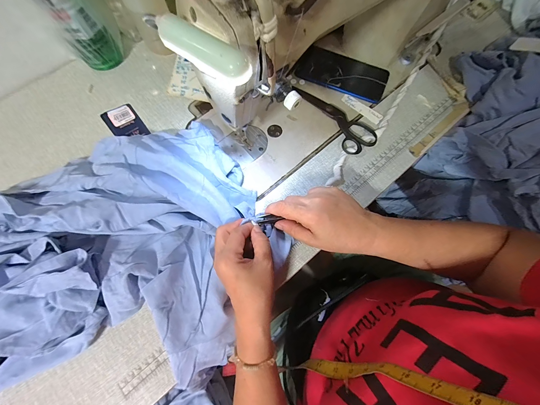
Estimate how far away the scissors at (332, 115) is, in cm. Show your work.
Edges: (293, 89), (377, 137)
True size parallel to the image plane ≈ 16.3 cm
Apparent size = √((377 − 293)² + (137 − 89)²) = 97 px
Focal length ≈ 240 px
Depth = focal length × true size / apparent size = 240 × 16.3 / 97 = 40.3 cm
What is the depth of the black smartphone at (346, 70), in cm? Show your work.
Edges: (298, 59), (385, 88)
True size parallel to the image plane ≈ 16.3 cm
Apparent size = √((385 − 298)² + (88 − 59)²) = 92 px
Depth = focal length × true size / apparent size = 240 × 16.3 / 92 = 42.5 cm
